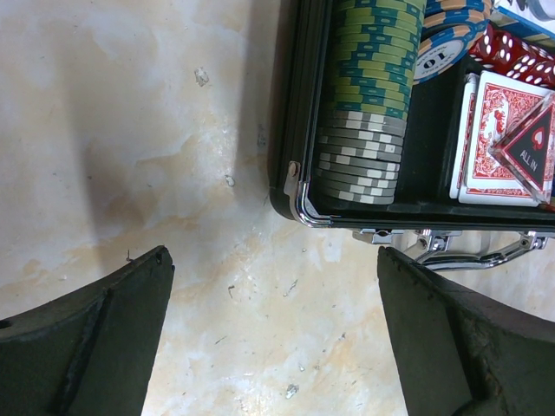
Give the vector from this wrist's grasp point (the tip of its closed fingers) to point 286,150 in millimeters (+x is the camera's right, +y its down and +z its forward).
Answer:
(5, -44, 12)

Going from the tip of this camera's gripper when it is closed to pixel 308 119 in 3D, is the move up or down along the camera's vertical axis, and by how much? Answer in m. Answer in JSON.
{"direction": "up", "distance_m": 0.055}

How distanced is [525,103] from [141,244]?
0.754 ft

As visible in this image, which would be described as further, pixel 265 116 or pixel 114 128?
pixel 265 116

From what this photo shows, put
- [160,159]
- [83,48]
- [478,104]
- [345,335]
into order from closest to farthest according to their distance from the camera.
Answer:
[83,48]
[160,159]
[478,104]
[345,335]

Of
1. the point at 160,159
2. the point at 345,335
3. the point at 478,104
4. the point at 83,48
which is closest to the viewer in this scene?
the point at 83,48

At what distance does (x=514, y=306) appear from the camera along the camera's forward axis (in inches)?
12.59

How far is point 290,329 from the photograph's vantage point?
208mm

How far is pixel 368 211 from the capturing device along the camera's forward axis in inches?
6.67

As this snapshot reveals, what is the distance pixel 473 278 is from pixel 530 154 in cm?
10.2

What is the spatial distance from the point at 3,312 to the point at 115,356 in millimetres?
76

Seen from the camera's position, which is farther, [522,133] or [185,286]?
[522,133]

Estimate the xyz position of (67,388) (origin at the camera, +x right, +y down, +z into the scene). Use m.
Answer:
(-0.042, 0.036, 0.074)

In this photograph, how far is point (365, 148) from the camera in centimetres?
15.2

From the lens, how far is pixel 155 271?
128mm

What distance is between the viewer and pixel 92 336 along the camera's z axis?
8.4 cm

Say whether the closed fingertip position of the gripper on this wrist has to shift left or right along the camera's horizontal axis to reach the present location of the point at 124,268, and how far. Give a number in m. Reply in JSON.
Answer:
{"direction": "left", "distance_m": 0.048}

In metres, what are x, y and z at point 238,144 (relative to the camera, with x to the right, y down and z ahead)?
(-0.018, -0.029, 0.173)

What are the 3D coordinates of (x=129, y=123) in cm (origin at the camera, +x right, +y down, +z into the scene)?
(-5.9, -3.4, 14.9)

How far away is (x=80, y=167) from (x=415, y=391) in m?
0.14

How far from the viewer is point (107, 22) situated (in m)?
0.14

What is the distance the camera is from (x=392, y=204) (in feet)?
0.56

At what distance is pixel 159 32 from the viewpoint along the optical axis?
0.487ft

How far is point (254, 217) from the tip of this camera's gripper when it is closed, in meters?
0.04

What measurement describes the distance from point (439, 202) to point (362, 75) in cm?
8.9

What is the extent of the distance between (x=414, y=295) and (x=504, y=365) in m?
0.04

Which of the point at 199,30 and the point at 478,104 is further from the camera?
the point at 478,104
